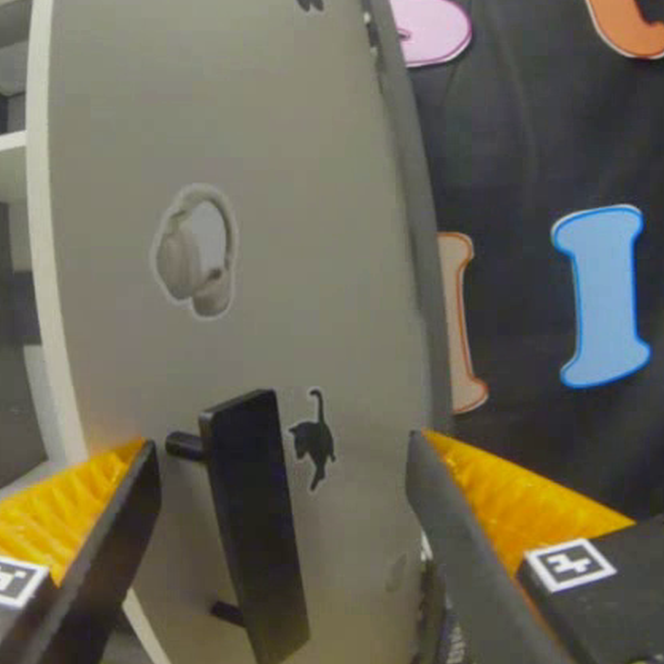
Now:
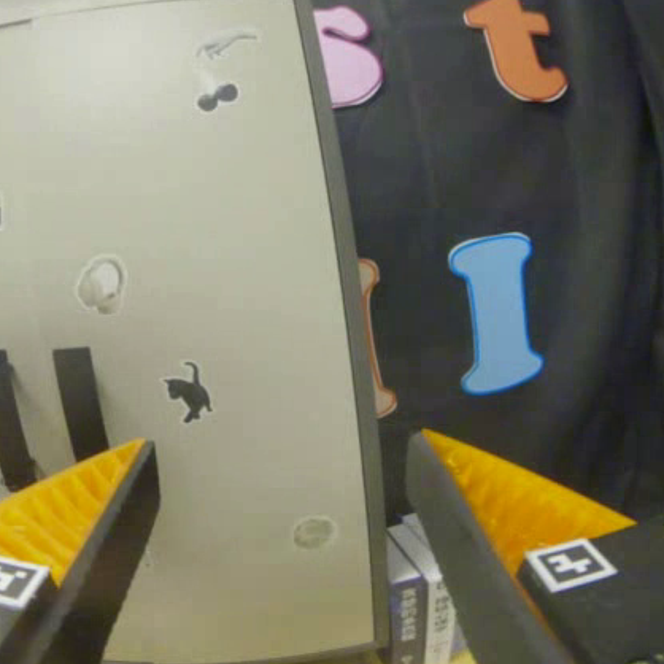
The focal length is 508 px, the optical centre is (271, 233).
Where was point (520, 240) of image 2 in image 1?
[630, 213]
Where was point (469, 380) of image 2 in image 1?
[569, 371]
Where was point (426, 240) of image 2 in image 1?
[526, 213]
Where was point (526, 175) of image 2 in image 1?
[635, 140]
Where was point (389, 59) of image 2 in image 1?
[477, 14]
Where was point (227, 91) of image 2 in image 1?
hidden
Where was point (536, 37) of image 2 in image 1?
out of view
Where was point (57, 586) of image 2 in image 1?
on the gripper
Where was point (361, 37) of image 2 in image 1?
out of view
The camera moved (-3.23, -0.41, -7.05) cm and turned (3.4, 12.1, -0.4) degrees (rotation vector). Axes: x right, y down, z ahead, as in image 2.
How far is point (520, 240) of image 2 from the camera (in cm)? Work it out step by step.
Match in image 1: (630, 213)
Lens distortion: too large to triangulate
Depth ≈ 79.4 cm
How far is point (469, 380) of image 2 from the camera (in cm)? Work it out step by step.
Match in image 1: (569, 371)
Lens distortion: too large to triangulate
Depth ≈ 77.6 cm
